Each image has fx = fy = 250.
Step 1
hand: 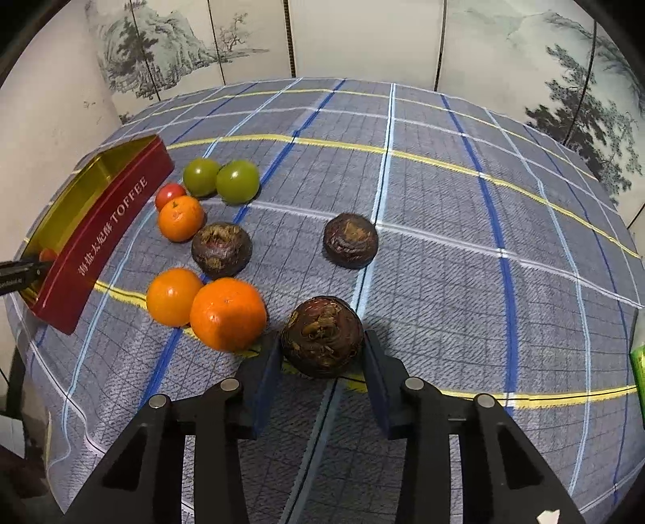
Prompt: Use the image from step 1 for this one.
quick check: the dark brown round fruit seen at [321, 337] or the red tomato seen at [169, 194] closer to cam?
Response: the dark brown round fruit

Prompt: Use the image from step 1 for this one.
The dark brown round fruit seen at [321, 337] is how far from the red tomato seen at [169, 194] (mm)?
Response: 177 mm

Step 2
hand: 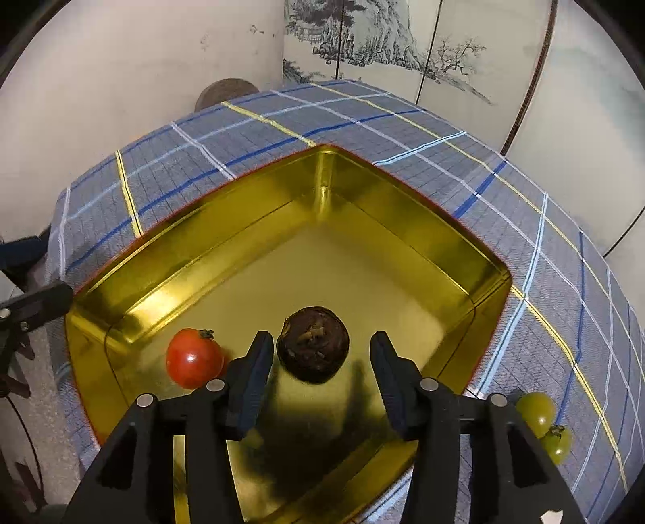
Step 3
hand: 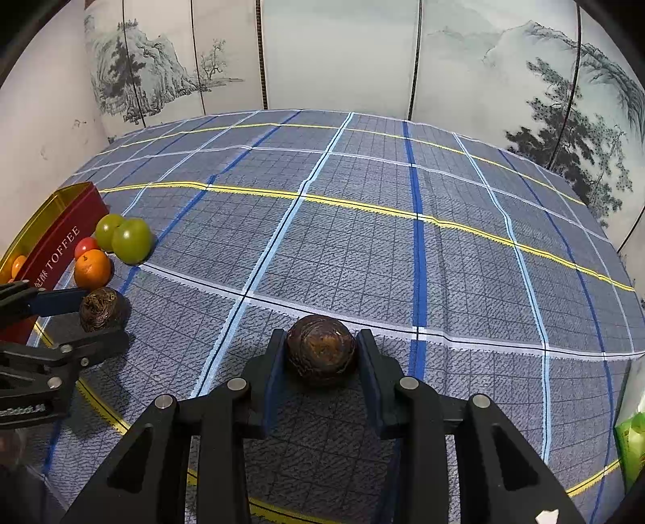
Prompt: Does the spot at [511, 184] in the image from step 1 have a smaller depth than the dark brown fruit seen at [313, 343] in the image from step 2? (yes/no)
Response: no

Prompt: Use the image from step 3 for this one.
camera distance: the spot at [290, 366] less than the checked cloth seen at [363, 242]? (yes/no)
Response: yes

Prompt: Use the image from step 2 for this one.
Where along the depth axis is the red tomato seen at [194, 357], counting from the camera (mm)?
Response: 108 mm

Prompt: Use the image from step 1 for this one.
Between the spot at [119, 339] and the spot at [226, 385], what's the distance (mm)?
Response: 124 mm

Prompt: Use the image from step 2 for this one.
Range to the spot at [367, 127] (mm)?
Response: 319 mm

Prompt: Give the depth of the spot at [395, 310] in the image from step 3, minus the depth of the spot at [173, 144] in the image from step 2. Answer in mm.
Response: -137 mm

